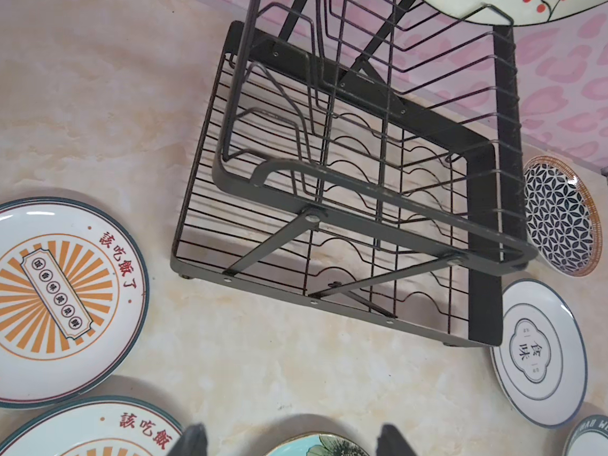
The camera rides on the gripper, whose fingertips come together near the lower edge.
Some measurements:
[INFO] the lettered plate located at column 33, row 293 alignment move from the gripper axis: Left 240 mm, down 105 mm
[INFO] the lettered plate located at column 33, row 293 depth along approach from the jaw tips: 217 mm
